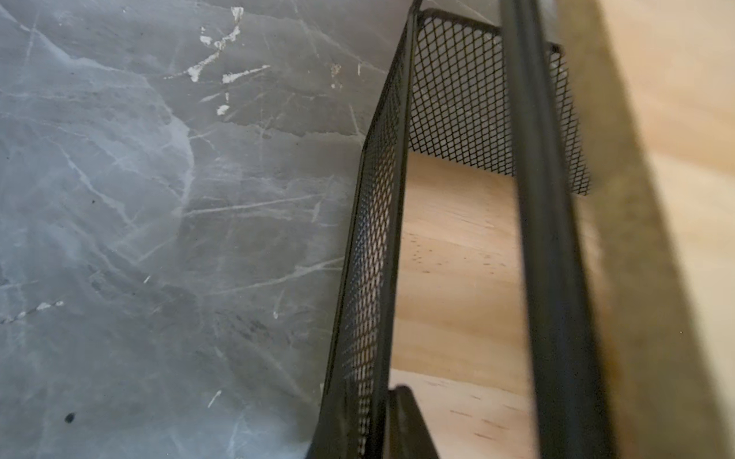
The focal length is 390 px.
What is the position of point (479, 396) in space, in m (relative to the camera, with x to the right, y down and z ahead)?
(0.052, 0.071, 0.191)

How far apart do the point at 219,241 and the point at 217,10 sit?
139 mm

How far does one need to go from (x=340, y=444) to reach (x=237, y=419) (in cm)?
11.5

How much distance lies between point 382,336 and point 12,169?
0.188 m

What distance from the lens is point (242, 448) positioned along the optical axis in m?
0.173

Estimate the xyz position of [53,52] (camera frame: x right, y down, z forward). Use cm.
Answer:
(-16.4, -8.7, 19.1)

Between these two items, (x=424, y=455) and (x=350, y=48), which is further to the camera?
(x=350, y=48)

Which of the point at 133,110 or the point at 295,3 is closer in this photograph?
the point at 133,110

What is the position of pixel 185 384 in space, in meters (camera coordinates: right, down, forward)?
(-0.078, 0.061, 0.173)

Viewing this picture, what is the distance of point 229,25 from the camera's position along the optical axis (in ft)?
0.741

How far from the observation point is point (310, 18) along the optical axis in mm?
246

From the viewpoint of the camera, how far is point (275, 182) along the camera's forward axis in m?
0.208

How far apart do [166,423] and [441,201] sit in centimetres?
16.0

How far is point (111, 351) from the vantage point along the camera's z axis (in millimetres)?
168

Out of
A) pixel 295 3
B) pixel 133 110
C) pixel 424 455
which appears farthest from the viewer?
pixel 295 3

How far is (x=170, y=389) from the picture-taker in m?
0.171

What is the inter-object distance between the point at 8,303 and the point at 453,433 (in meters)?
0.195

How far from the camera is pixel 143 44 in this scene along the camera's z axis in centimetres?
20.7

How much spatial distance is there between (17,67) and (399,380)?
23.6 cm

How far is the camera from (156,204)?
0.614 feet

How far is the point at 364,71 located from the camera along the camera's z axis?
24.5cm

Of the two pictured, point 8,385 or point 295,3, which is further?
point 295,3

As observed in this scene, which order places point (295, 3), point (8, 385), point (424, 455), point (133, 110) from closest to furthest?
point (424, 455) < point (8, 385) < point (133, 110) < point (295, 3)
